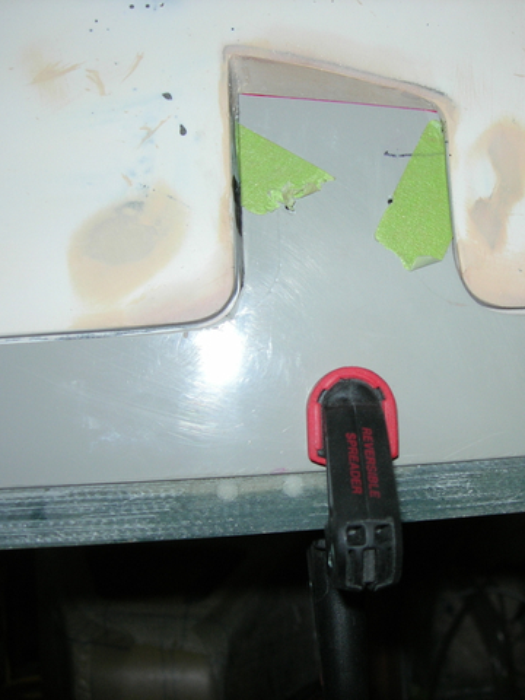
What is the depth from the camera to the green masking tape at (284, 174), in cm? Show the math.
Edge pixels: (236, 125), (333, 179)
True size across the line of sight ≈ 5.3 cm
Size in pixels = √((333 − 236)² + (179 − 125)²) = 111 px
Focal length ≈ 1020 px
Distance = focal length × true size / size in pixels = 1020 × 5.3 / 111 = 48.7 cm
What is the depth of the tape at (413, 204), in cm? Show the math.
Edge pixels: (440, 123), (381, 245)
True size across the line of sight ≈ 6.6 cm
Size in pixels = √((440 − 381)² + (245 − 123)²) = 136 px
Distance = focal length × true size / size in pixels = 1020 × 6.6 / 136 = 49.5 cm
